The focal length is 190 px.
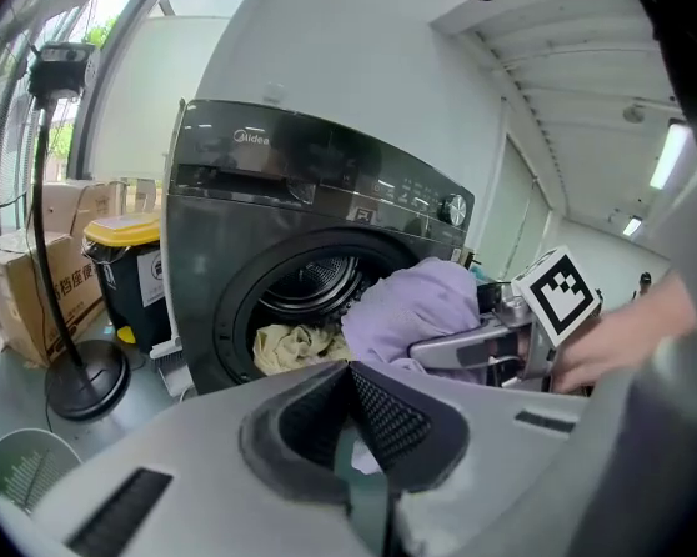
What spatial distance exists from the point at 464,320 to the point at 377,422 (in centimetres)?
14.8

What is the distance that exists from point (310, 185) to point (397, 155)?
0.151 meters

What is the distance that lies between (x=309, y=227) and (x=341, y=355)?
36.4 cm

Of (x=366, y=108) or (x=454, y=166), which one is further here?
(x=454, y=166)

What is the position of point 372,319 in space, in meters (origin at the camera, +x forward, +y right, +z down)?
(0.210, 0.027, 0.046)

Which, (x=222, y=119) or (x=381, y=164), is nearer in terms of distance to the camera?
(x=222, y=119)

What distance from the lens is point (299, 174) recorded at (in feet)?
0.727

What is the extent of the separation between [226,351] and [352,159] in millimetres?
391

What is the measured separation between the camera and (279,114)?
18.4 centimetres

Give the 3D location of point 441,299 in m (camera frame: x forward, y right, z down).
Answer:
(0.186, 0.097, 0.022)

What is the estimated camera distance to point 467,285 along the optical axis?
0.189 meters

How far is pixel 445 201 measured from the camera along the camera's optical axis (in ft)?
1.113

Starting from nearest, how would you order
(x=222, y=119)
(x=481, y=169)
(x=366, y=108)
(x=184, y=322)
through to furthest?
(x=222, y=119) < (x=184, y=322) < (x=366, y=108) < (x=481, y=169)

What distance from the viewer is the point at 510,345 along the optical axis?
0.494ft

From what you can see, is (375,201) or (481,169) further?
(481,169)

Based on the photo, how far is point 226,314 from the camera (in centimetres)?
27.4

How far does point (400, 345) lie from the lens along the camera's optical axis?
7.71 inches

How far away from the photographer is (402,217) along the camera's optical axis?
307 mm

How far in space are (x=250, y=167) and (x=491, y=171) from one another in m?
2.148

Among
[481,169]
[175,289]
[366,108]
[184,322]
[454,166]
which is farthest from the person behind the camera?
[481,169]

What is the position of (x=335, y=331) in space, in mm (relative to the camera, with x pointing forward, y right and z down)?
(555, -39, 159)

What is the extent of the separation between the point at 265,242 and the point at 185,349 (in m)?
0.252

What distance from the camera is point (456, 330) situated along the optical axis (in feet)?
0.594
